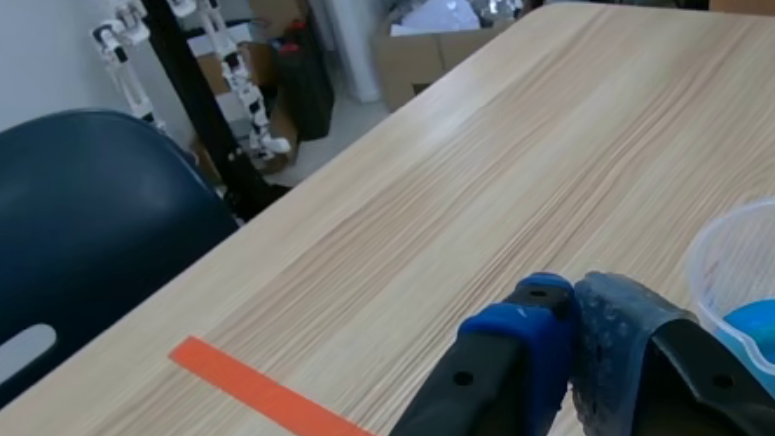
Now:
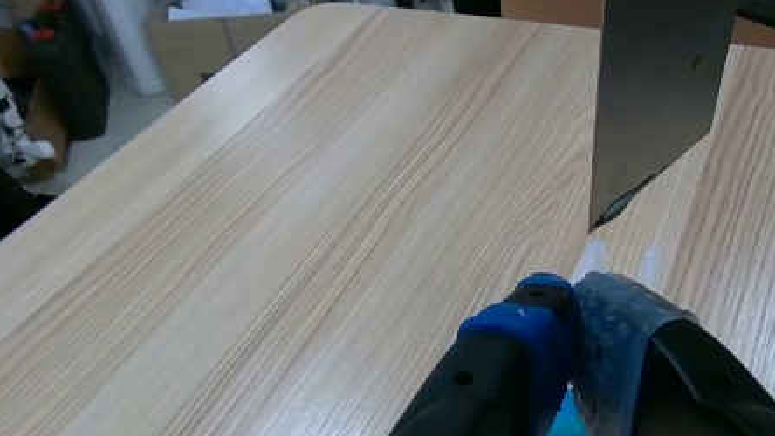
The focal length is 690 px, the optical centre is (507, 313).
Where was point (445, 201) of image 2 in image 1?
[668, 161]
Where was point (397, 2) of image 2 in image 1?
hidden
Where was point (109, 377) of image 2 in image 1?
[390, 278]
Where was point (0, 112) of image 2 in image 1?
[252, 113]
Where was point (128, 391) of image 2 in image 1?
[406, 289]
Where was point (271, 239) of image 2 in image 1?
[516, 186]
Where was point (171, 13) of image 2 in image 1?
[394, 29]
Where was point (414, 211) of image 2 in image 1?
[640, 169]
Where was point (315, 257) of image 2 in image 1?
[554, 200]
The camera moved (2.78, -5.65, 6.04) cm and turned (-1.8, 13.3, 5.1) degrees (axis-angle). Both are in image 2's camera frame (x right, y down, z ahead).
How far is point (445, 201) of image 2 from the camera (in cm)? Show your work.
In image 1: (668, 161)
Lens distortion: small
Corrected for the turn = (668, 161) rotated by (1.8, -13.3, -5.1) degrees = (491, 136)
Parallax in y = 136 − 201 = -65 px
Pixels from centre = 136 − 313 = -177 px
Depth = (focal length × move down − pixels from centre × move ahead) ÷ parallax = (690 × (-5.65) − (-177) × 6.04) ÷ (-65) = (-3898.5 − (-1069.08)) ÷ (-65) = -2829.42 ÷ (-65) = 43.5 cm
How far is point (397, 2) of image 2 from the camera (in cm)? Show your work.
In image 1: hidden, so can't triangulate
Depth ≈ 227.7 cm
